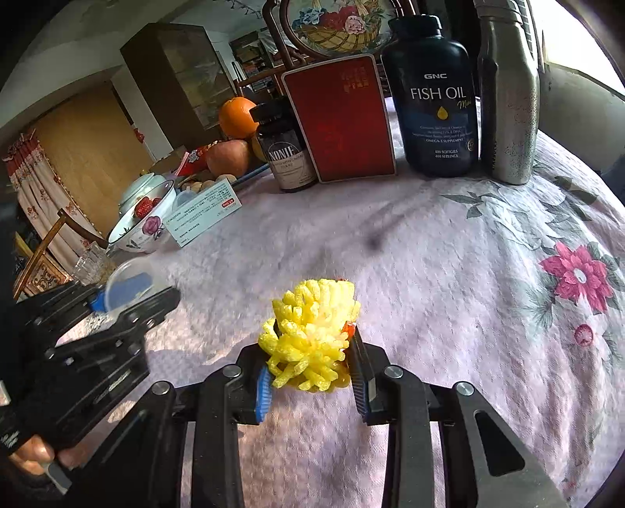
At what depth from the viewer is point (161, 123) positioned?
65.43 inches

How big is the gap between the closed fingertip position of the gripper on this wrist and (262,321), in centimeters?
6.2

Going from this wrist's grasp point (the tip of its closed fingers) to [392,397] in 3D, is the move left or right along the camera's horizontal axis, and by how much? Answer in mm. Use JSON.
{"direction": "right", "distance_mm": 24}

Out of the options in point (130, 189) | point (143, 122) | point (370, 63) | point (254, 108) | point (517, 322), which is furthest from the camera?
point (143, 122)

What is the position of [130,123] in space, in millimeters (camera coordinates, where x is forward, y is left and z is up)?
(1537, 1819, 1416)

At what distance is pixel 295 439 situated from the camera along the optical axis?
0.115 meters

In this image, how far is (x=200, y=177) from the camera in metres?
0.408

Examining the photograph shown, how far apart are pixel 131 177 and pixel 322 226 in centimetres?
232.6

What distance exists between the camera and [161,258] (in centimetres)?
29.8

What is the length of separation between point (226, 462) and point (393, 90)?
284 mm

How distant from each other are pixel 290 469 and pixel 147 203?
425mm

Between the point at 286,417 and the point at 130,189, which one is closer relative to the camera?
the point at 286,417

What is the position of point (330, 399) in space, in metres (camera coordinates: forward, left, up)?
(0.125, -0.010, -0.078)

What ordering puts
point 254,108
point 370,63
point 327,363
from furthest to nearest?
point 254,108, point 370,63, point 327,363

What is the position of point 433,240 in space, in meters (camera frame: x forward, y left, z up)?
(0.174, -0.094, 0.020)

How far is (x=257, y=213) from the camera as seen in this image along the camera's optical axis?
28.1 centimetres

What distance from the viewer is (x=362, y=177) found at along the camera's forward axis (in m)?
0.265

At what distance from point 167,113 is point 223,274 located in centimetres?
235.4

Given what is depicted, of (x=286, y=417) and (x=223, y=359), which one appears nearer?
(x=286, y=417)

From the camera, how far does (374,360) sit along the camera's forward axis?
8.3 cm

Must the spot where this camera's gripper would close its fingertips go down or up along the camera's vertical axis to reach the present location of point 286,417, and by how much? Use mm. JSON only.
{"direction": "down", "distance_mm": 55}

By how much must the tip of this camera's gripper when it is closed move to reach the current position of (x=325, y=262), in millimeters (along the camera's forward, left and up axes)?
(66, -8, 40)

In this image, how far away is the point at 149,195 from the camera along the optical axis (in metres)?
0.368

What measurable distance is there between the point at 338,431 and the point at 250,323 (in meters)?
0.104

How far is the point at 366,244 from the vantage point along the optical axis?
0.635ft

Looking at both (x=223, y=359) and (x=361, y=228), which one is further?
(x=361, y=228)

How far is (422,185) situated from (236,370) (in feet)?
0.772
